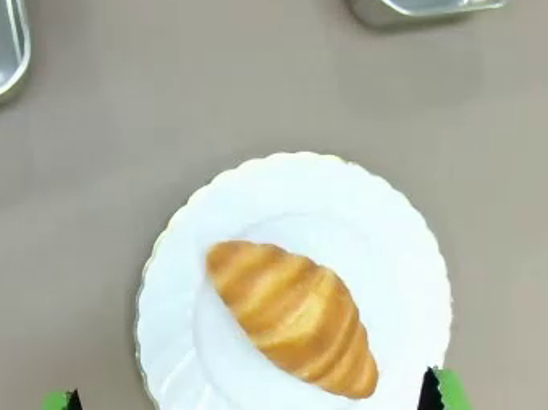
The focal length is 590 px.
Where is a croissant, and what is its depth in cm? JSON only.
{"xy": [290, 302], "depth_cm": 35.7}
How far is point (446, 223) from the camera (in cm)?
42.3
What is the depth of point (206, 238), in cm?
38.3
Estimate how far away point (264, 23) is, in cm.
40.4
